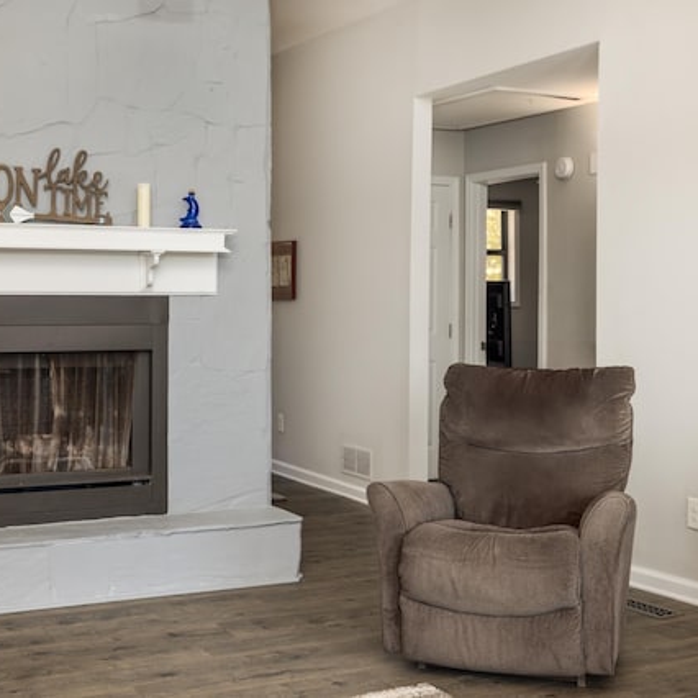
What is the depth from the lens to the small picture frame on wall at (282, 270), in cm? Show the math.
Edges: (284, 240), (284, 301)
Physical span parallel to the image plane ≈ 39.6 cm
Apparent span = 301 - 240 = 61 px
Focal length ≈ 1120 px
Distance = focal length × physical span / apparent span = 1120 × 39.6 / 61 = 727.1 cm
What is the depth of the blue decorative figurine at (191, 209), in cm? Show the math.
Edges: (190, 189), (190, 228)
Physical span parallel to the image plane ≈ 16.2 cm
Apparent span = 228 - 189 = 39 px
Distance = focal length × physical span / apparent span = 1120 × 16.2 / 39 = 465.2 cm
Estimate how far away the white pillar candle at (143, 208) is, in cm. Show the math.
Edges: (143, 183), (143, 227)
Physical span parallel to the image plane ≈ 18.3 cm
Apparent span = 227 - 183 = 44 px
Distance = focal length × physical span / apparent span = 1120 × 18.3 / 44 = 465.8 cm
